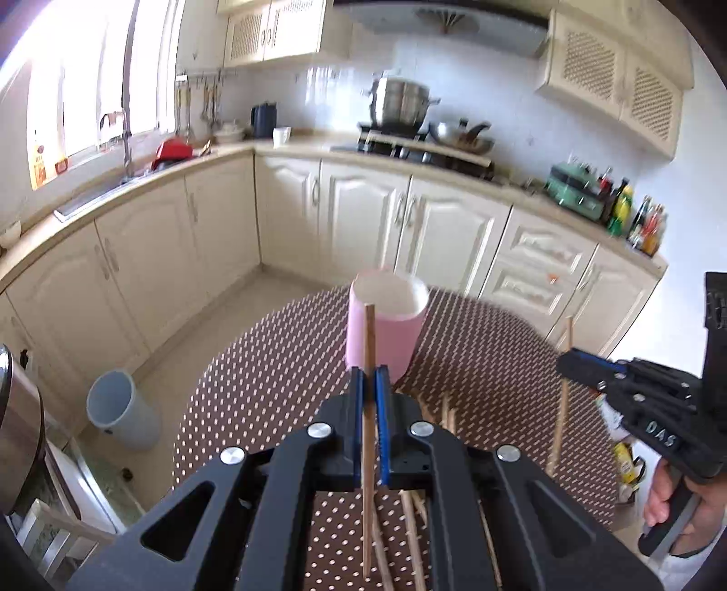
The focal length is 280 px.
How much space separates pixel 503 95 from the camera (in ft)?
3.366

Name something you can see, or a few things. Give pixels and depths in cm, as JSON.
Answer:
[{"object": "pink cup", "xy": [386, 327], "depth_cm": 26.3}]

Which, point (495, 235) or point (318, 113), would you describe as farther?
point (318, 113)

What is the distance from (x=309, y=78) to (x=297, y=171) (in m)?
0.863

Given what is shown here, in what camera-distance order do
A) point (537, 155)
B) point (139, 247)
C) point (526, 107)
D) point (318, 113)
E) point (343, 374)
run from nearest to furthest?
point (343, 374)
point (139, 247)
point (526, 107)
point (537, 155)
point (318, 113)

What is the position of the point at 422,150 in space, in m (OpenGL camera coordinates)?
(0.240, 0.655, -1.044)

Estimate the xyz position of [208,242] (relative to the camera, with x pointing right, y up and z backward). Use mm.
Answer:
(-738, 292, -1138)

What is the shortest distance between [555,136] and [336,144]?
1184 mm

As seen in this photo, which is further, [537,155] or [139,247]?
[537,155]

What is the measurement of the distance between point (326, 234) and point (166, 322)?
873mm

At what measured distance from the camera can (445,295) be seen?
0.471 metres

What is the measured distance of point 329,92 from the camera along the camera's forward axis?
54.12 inches

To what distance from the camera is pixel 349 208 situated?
1183mm

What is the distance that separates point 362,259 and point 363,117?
0.914 meters

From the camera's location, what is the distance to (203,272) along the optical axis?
1177mm

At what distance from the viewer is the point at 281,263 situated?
61.15 inches

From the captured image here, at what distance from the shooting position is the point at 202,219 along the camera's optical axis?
41.51 inches

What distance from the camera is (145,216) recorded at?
0.761m
